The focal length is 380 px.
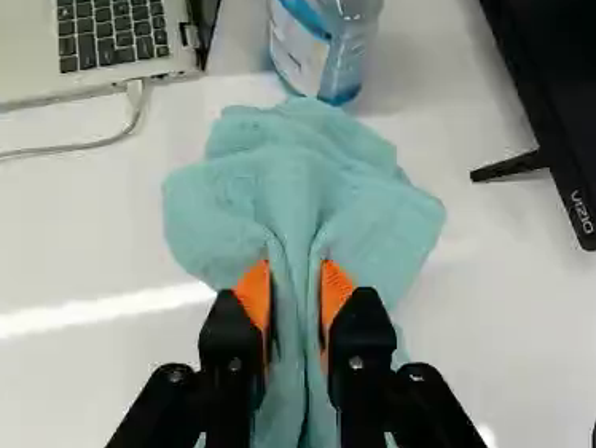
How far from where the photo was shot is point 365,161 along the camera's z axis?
196 millimetres

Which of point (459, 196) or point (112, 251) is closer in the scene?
point (112, 251)

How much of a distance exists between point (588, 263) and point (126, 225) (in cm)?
39.7

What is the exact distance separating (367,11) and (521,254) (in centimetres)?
23.6

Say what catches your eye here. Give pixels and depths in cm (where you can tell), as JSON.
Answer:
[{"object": "white table", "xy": [70, 436], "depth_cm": 27.4}, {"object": "green towel", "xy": [301, 187], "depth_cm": 17.6}, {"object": "clear bottle", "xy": [317, 5]}]

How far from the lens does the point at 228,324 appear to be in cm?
12.3

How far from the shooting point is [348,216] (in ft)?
0.585

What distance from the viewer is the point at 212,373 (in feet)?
0.400

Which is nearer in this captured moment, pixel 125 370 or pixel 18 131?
pixel 125 370

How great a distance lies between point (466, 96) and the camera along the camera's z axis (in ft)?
1.229

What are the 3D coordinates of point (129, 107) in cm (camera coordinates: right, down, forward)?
(-15.9, -11.0, 35.2)

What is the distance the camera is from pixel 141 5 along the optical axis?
0.368 m

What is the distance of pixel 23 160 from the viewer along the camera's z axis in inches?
13.11

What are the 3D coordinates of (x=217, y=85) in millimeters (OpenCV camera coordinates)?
(-78, -135, 364)

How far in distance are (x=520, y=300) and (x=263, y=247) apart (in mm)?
252

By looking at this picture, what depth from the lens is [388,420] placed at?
119 mm

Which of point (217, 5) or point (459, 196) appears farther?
point (459, 196)

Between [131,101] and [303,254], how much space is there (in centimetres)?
26.6
